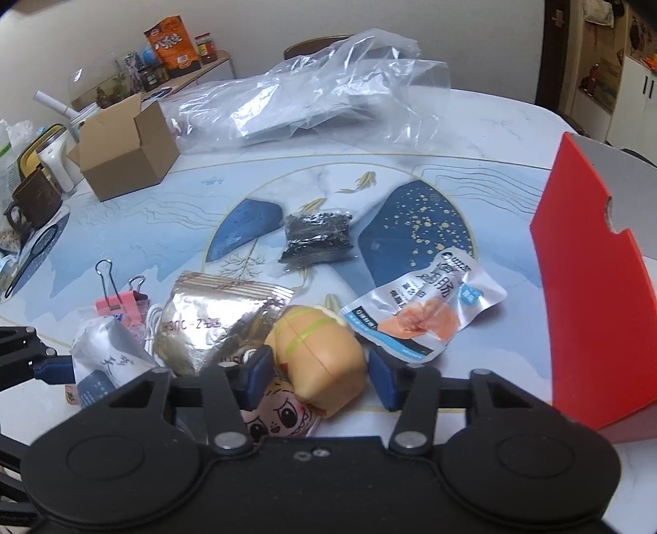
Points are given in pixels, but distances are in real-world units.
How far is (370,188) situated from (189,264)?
20.1 cm

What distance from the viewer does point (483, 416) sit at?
6.0 cm

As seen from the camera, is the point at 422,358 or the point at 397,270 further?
the point at 397,270

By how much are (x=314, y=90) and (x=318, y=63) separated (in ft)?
0.47

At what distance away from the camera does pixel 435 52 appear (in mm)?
877

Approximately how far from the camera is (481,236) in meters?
0.25

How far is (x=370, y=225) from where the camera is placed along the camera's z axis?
27.7 cm

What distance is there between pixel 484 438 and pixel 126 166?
492 millimetres

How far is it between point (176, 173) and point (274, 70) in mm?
261

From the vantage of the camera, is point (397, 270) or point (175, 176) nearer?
point (397, 270)

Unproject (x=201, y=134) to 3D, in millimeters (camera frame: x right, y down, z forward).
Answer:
(-188, -226, 408)

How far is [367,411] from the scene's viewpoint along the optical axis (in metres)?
0.18

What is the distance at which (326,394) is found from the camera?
0.494 feet

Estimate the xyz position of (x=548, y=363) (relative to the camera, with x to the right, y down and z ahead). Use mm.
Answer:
(164, 60, 173)

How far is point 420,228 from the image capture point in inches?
10.50

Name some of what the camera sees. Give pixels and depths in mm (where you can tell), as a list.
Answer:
- black bead packet (316, 238): 244 mm
- pink binder clip (119, 306): 210 mm
- brown mug (33, 201)
- tan plush toy (325, 355): 153 mm
- cardboard box (127, 152): 342 mm
- crumpled clear plastic bag (312, 103)

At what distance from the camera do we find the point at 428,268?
0.23m
